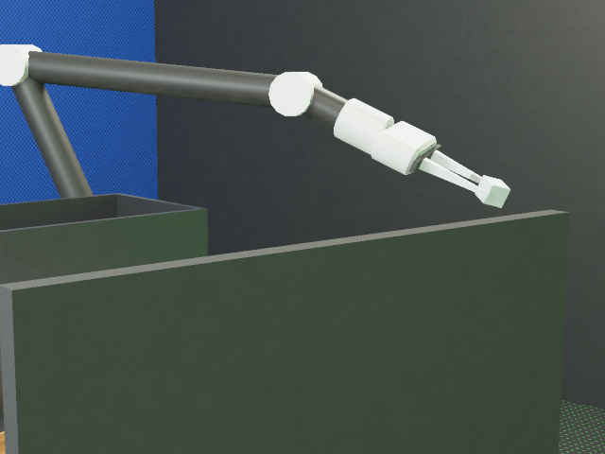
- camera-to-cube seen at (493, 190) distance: 1.3 m
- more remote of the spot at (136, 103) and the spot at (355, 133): the spot at (136, 103)
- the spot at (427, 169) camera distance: 1.3 m
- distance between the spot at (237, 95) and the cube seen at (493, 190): 0.4 m
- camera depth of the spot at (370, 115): 1.3 m
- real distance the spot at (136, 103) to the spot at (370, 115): 3.9 m
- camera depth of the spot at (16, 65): 1.4 m
